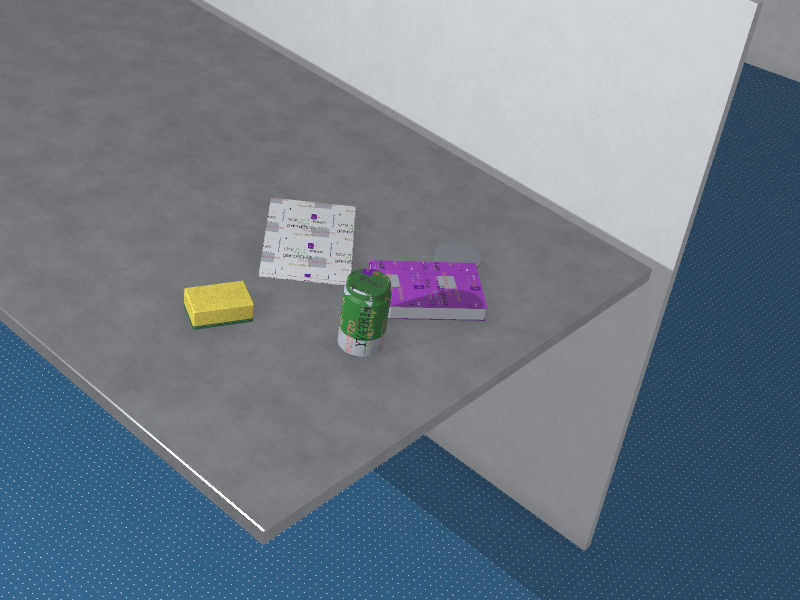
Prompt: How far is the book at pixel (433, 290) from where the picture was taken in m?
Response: 2.17m

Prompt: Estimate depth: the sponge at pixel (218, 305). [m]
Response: 2.06m

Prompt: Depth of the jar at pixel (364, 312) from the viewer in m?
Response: 1.99m

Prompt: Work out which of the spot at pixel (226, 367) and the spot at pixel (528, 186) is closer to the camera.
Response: the spot at pixel (226, 367)

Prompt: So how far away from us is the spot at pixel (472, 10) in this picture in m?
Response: 2.49m

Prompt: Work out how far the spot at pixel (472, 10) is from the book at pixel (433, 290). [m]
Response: 0.64m

